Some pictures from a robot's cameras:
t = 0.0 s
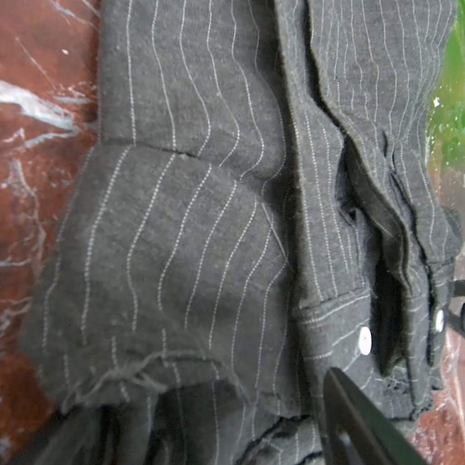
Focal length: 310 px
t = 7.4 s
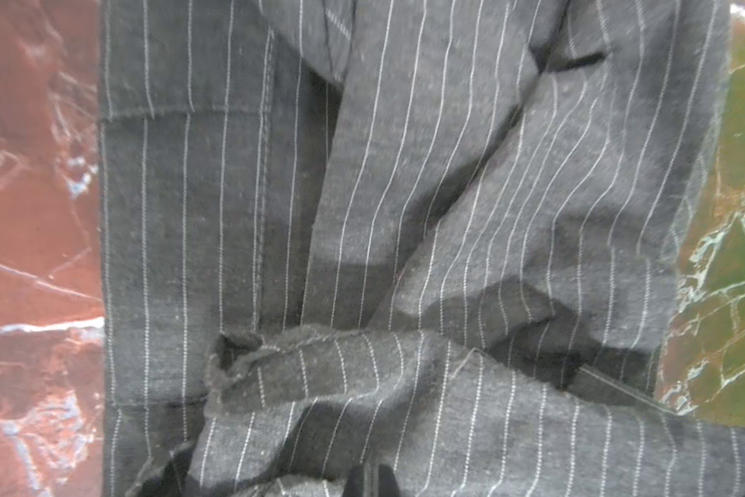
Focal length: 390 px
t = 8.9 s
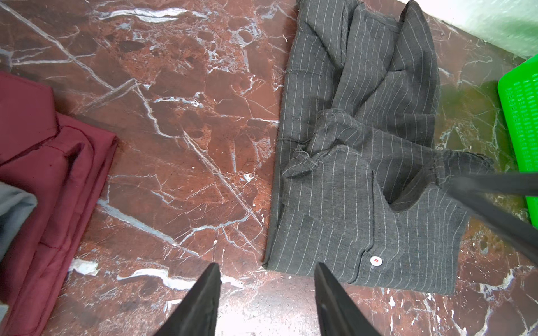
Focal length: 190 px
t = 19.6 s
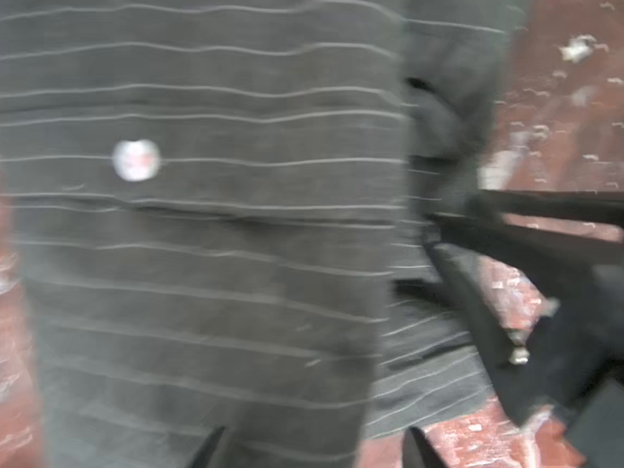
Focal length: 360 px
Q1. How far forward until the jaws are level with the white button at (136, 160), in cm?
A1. 5.3 cm.

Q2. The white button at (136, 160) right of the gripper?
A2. No.

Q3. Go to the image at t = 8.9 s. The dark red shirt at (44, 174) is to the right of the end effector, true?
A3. No.

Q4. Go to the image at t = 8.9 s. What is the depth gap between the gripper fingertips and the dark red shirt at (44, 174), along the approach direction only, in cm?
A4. 8.4 cm.

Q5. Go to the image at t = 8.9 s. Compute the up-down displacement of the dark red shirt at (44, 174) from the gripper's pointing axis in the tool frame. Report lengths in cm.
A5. 1.0 cm up.

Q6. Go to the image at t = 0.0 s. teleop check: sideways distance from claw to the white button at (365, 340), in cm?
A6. 7.0 cm right.

